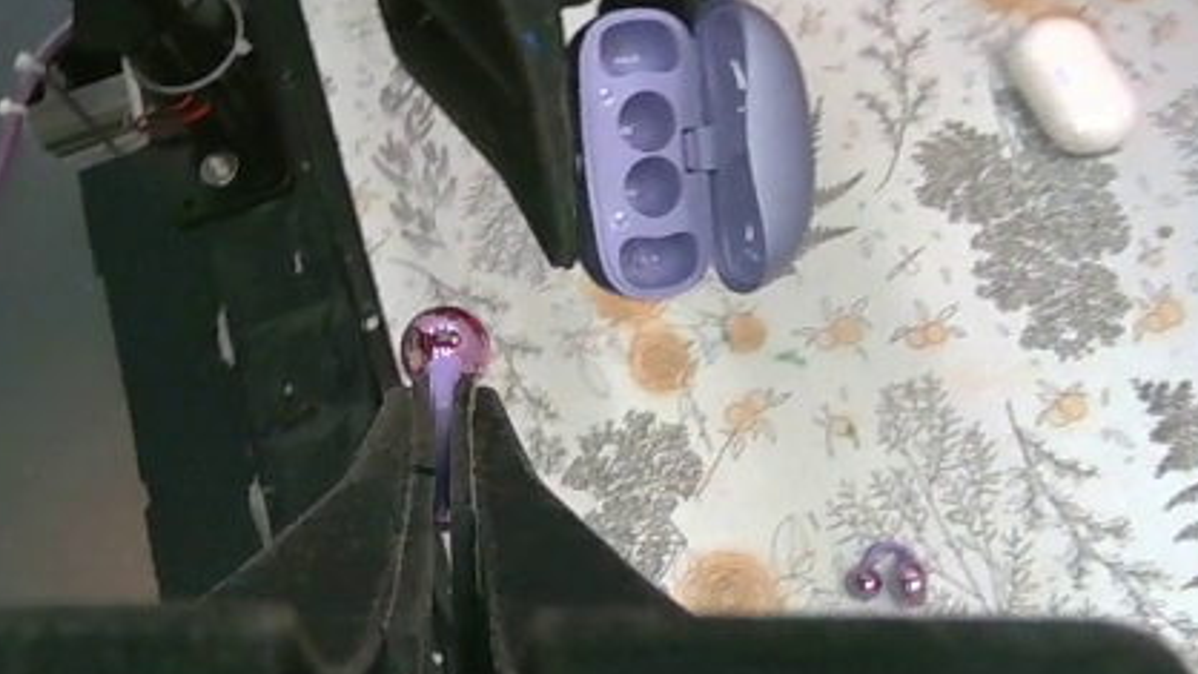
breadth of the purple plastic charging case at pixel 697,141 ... 5 cm
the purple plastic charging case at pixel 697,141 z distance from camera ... 24 cm
